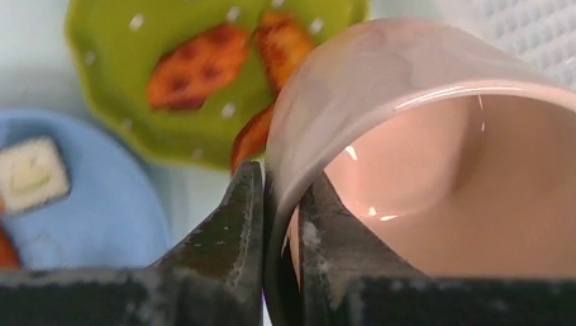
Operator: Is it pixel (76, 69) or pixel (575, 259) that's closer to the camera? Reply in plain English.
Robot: Pixel (575, 259) is nearer.
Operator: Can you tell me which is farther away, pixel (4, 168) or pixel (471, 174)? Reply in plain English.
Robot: Pixel (4, 168) is deeper.
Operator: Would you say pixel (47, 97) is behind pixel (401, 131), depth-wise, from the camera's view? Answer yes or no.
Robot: Yes.
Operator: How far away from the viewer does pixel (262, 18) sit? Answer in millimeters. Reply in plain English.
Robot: Depth: 345 mm.
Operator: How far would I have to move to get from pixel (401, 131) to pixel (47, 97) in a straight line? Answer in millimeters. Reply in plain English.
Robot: Close to 278 mm.
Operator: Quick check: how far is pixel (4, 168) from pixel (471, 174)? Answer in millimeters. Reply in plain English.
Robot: roughly 279 mm
